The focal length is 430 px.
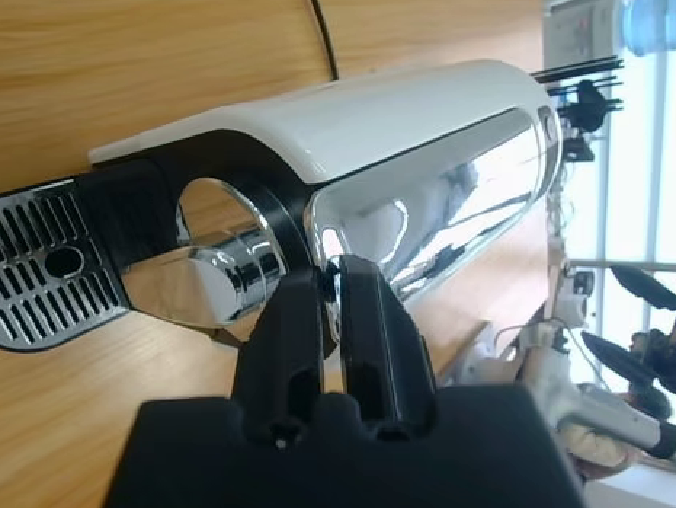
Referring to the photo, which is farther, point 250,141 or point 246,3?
point 246,3

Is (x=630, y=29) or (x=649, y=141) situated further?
(x=649, y=141)

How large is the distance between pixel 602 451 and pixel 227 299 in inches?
23.52

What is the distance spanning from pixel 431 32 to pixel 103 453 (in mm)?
556

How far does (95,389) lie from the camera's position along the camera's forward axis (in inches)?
10.73

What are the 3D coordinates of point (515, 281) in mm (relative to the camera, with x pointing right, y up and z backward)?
(343, -54, -843)

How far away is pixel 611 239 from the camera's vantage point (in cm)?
233.3

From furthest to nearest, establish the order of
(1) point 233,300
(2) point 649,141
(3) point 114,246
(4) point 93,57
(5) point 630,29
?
(2) point 649,141, (5) point 630,29, (4) point 93,57, (3) point 114,246, (1) point 233,300

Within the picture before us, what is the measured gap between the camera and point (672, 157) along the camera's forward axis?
208.0 cm

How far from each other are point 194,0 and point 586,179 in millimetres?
2449

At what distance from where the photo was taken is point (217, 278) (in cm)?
13.6

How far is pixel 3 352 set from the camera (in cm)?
23.4

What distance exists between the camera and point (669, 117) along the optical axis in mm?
2047

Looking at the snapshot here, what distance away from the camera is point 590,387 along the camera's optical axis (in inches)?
21.85

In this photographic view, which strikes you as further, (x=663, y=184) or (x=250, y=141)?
(x=663, y=184)

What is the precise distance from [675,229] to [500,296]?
6.269 feet

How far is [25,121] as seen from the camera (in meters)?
0.241

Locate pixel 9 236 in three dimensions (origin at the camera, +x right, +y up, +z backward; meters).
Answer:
(-0.167, 0.009, -0.216)

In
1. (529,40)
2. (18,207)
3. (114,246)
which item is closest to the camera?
(18,207)

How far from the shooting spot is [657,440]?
19.87 inches

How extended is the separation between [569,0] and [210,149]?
2313 millimetres

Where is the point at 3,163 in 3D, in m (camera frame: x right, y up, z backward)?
(-0.182, 0.049, -0.234)

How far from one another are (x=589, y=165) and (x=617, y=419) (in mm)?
2115
